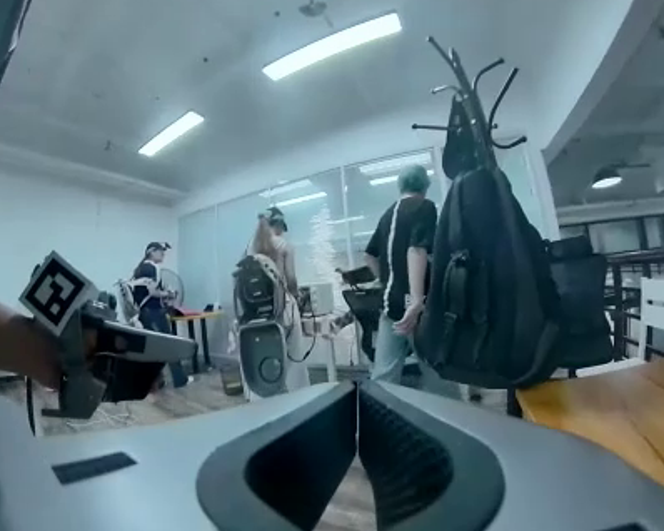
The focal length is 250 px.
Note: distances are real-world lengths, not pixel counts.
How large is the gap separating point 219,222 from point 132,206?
1713mm

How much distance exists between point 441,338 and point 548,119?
2.64 meters

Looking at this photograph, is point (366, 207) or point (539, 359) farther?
point (366, 207)

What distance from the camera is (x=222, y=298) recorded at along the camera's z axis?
12.444 feet

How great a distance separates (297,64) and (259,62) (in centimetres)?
104.9

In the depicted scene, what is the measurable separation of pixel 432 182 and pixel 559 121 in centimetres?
138.7

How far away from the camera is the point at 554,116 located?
1.54 meters

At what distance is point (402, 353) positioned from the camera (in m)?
1.25

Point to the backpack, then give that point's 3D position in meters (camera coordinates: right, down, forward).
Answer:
(494, 281), at (0.321, 0.033, 0.436)

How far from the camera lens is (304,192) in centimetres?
322.7

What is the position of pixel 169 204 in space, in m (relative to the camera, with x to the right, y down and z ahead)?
(-3.215, -1.167, 4.514)

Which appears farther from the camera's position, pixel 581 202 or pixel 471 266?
pixel 581 202

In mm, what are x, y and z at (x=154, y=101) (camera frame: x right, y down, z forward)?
(-2669, -2359, 2942)

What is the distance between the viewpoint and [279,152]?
11.246 feet

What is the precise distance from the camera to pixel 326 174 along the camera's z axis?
121.18 inches

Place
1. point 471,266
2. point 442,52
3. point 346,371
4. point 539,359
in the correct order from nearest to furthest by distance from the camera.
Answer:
point 539,359 → point 471,266 → point 442,52 → point 346,371

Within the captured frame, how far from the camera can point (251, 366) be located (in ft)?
4.93

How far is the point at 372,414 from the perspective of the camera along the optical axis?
0.312ft
